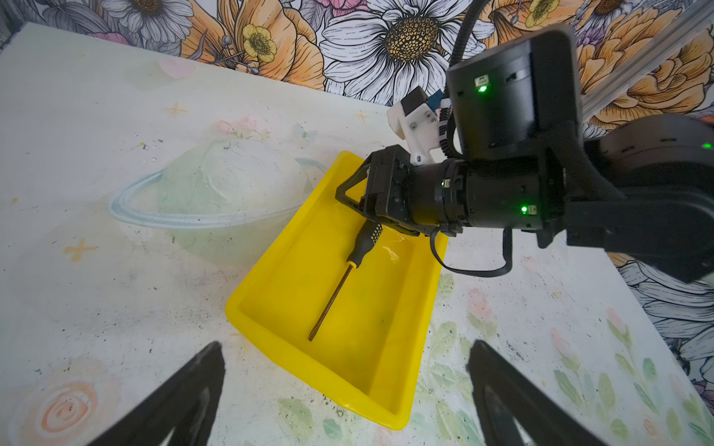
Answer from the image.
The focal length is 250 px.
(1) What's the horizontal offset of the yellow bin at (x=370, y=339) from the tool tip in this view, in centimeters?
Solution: Right 2.3 centimeters.
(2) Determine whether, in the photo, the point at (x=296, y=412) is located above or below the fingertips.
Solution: Below.
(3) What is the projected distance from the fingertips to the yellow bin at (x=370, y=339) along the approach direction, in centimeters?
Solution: 13.8 centimeters.
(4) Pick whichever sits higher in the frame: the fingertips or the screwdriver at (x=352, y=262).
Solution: The screwdriver at (x=352, y=262).
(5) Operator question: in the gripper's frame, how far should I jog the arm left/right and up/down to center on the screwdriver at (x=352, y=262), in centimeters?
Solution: Right 0.3 centimeters; down 10.6 centimeters.
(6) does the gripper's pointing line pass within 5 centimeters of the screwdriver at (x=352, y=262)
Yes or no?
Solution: No.
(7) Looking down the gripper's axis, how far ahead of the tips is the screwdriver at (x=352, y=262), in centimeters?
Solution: 20.0 centimeters.
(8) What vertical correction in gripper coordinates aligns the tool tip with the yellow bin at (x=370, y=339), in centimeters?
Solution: Down 16.4 centimeters.
